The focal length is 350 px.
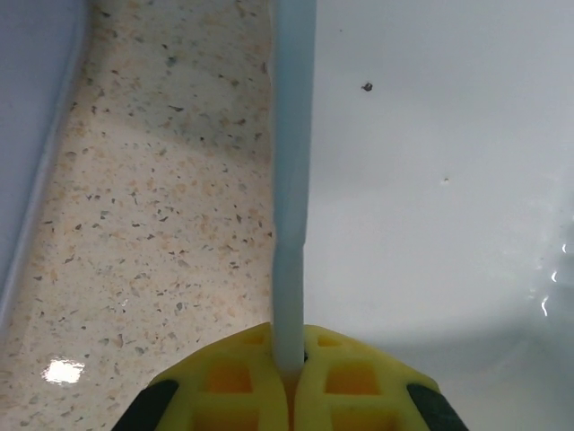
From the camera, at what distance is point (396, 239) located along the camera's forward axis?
0.152 metres

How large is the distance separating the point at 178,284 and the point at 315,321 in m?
0.062

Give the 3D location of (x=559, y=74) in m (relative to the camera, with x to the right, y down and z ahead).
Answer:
(0.115, -0.059, 0.146)

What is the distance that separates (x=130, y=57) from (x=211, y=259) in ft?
0.265

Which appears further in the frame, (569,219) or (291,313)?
(569,219)

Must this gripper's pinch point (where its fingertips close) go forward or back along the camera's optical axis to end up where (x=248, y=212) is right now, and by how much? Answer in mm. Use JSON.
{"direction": "forward", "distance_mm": 49}

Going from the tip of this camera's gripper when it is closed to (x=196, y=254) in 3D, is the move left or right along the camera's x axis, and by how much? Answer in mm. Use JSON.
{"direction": "left", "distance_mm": 38}

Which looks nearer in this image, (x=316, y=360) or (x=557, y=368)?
(x=316, y=360)

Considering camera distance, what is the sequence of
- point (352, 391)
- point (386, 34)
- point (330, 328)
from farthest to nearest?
point (330, 328)
point (386, 34)
point (352, 391)

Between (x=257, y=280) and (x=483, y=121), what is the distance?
11.7 cm

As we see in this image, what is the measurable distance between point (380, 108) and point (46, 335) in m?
0.162

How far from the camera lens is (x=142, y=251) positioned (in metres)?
0.138

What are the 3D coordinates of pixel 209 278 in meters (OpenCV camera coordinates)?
(-0.032, 0.027, 0.146)

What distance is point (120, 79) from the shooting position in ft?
0.406

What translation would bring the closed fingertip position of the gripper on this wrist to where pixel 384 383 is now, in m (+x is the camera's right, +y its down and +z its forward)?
(0.016, -0.004, -0.032)

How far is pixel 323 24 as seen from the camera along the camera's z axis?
128 mm

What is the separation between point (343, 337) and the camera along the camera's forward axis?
0.080m

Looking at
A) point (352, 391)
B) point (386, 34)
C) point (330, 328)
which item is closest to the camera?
point (352, 391)

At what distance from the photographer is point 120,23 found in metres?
0.120

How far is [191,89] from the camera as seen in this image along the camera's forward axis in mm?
129

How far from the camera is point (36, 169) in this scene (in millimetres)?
123

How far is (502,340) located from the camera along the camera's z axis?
17.1cm

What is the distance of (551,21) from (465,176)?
6.9 cm

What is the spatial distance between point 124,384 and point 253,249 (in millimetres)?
82

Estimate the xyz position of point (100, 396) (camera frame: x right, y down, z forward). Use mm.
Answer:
(-80, 78, 149)

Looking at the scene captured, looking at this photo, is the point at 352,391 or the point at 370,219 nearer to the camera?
the point at 352,391

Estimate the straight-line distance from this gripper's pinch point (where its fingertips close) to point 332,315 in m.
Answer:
0.067
